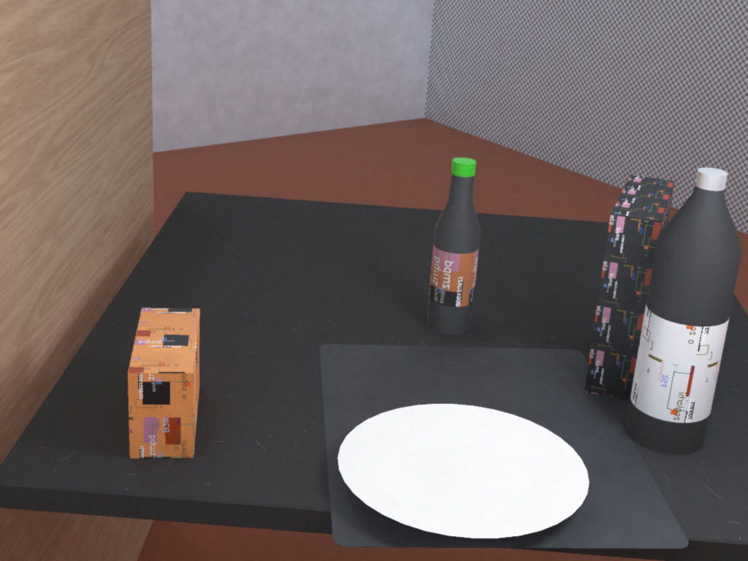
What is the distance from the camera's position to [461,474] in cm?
115.7

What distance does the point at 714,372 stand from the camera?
1.21 m

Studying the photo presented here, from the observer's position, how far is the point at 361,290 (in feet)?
5.28

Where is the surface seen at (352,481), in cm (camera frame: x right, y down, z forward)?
(-2.1, 19.8, 110.3)

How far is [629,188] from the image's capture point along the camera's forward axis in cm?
136.3

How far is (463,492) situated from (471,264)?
0.41 m

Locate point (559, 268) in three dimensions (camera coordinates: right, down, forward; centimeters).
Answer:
(28.9, -1.9, 174.1)

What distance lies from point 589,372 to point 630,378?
0.159ft

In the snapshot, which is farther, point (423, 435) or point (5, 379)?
point (5, 379)

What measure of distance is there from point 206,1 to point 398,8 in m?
1.00

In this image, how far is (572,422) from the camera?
1283 millimetres

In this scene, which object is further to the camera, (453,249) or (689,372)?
(453,249)

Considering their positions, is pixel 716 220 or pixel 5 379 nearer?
pixel 716 220

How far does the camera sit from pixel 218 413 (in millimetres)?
1253

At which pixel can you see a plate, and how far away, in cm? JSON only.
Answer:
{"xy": [463, 470], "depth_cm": 116.4}

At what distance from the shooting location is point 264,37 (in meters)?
4.74

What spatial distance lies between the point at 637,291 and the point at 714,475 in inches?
8.91

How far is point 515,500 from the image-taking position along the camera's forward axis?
3.671ft
